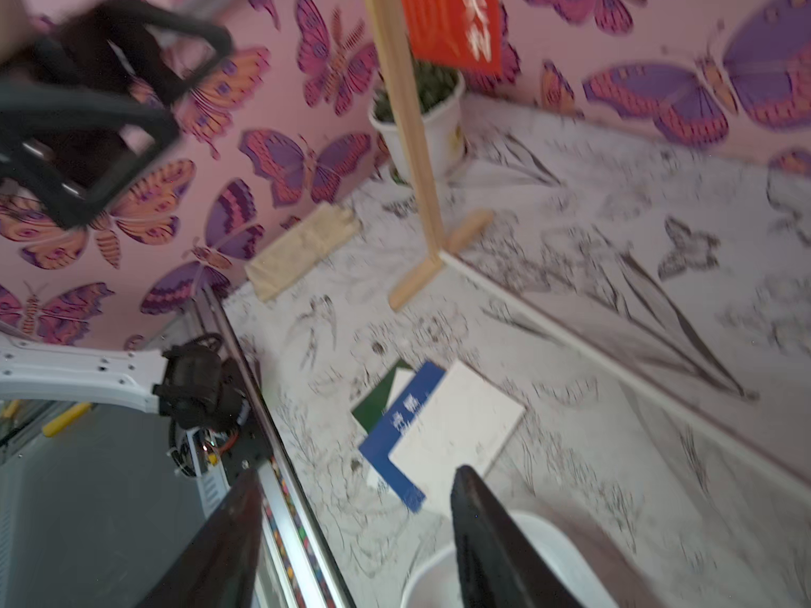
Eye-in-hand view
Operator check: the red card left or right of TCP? right
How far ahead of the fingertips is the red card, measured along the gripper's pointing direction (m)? 0.254 m
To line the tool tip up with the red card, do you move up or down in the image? up
